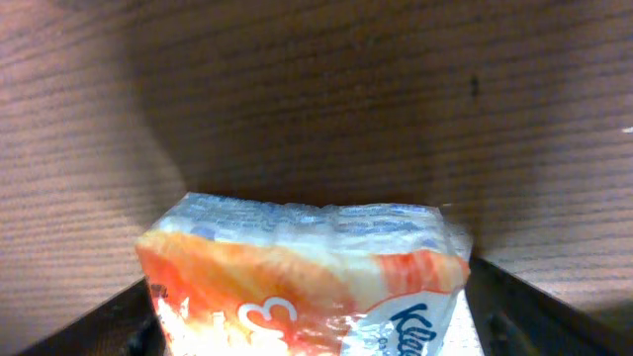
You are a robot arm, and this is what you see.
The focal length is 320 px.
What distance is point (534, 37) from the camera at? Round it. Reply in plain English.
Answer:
I'd say 7 centimetres.
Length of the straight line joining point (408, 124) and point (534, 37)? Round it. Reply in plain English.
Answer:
Straight line: 3 centimetres.
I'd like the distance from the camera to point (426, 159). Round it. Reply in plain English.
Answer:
Looks like 8 centimetres.
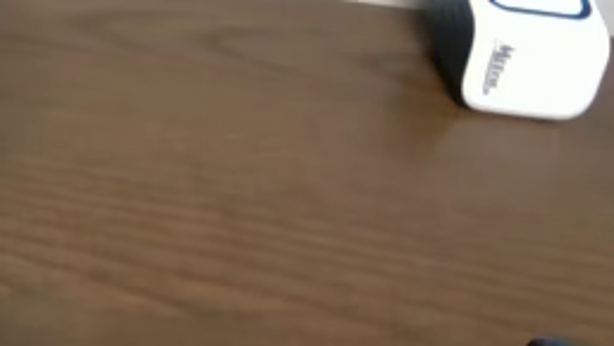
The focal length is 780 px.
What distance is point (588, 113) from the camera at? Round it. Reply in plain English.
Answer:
I'd say 56 centimetres.
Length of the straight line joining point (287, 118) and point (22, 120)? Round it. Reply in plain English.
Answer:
Straight line: 15 centimetres.
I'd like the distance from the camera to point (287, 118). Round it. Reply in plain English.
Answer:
Looks like 46 centimetres.
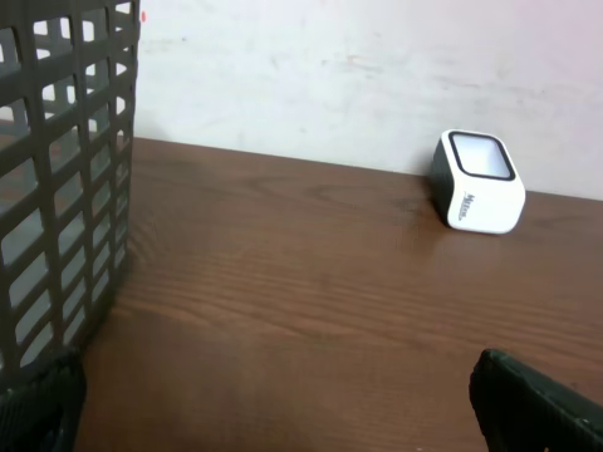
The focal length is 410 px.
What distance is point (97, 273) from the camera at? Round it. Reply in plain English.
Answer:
I'd say 27 centimetres.
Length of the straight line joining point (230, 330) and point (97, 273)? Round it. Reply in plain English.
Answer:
Straight line: 11 centimetres.
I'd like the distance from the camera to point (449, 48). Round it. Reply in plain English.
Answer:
Looks like 53 centimetres.
